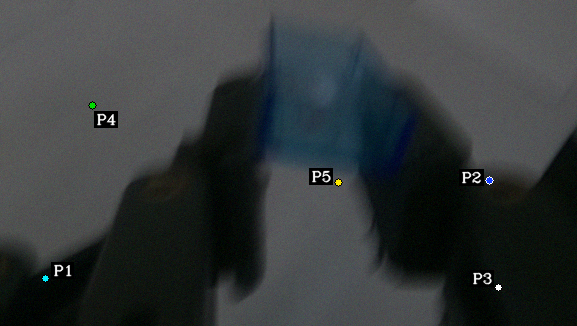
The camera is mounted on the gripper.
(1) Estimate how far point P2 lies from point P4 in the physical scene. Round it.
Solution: 6 inches.
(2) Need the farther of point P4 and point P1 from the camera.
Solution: Point P4.
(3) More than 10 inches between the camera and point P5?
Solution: No.
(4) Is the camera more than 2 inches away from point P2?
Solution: Yes.
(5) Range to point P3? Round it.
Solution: 3 inches.
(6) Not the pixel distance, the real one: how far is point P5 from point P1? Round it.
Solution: 5 inches.
